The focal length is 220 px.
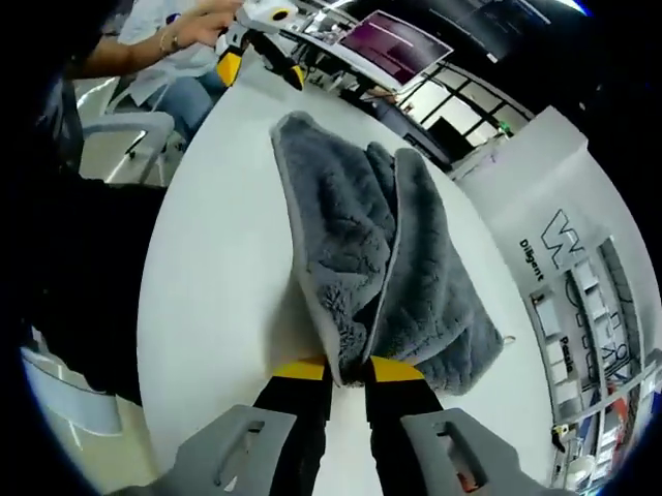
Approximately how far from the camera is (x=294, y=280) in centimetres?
13.8

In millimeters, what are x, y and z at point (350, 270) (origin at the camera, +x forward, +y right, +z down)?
(141, 5, 8)

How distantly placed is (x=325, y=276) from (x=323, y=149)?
0.176m

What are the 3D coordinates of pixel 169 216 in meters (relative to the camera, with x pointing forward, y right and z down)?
(0.102, -0.108, -0.026)

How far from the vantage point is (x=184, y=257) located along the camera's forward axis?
0.325 feet

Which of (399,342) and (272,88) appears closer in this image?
(399,342)

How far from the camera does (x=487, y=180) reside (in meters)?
2.141

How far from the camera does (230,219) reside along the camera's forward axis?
13.1 centimetres

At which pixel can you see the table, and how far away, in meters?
(217, 269), 0.110 meters

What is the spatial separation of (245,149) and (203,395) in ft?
0.652

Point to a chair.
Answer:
[122,121]

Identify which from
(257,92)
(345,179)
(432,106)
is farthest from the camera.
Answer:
(432,106)

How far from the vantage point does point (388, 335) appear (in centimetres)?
13.6

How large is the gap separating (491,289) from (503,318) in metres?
0.076

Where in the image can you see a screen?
[398,47]

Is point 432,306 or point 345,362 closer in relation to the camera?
point 345,362

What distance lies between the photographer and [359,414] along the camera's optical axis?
11.0cm

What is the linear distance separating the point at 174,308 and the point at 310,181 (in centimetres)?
15.8

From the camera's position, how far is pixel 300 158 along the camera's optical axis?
0.677 ft

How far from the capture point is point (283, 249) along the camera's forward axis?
146 millimetres

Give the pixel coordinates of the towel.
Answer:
[383, 238]
